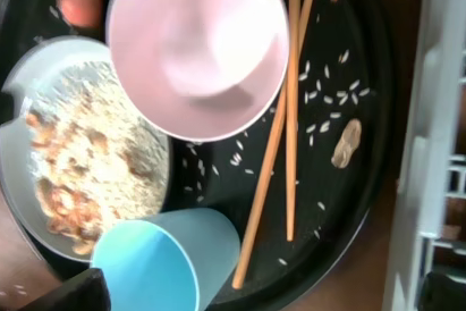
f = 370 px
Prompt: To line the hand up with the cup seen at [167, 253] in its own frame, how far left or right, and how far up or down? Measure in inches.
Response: Shift 2.7 inches to the left and 4.2 inches down.

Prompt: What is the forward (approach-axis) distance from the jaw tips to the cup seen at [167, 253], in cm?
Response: The cup seen at [167, 253] is 14.3 centimeters ahead.

